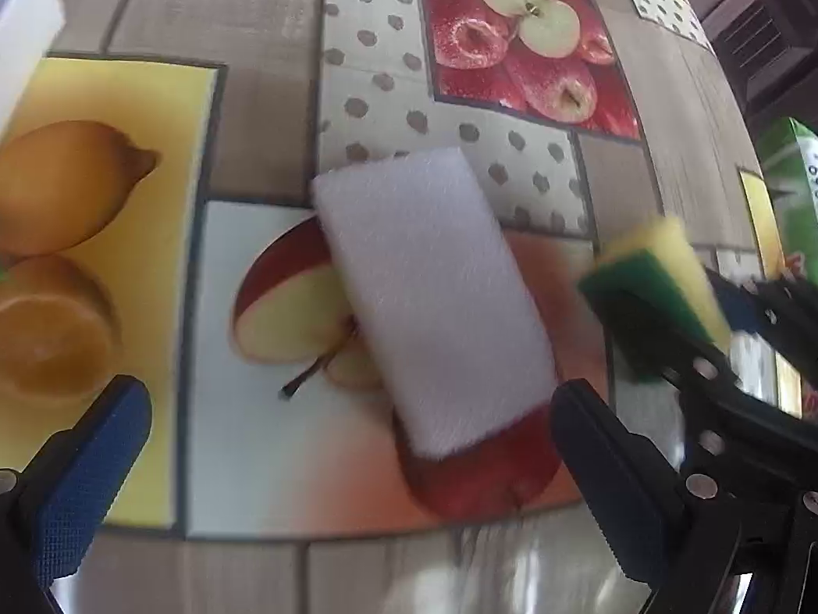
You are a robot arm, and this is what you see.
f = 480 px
To get the yellow-green sponge located at (652, 262) out of the picture by the longest sideways route, do I slide it right or left?
[a] right
[b] left
b
Which side of the yellow-green sponge located at (652, 262), left or right, should a spoon go if it must sit between the yellow-green sponge located at (652, 262) and the white foam block located at (449, 322) in the picture?
[a] right
[b] left
b
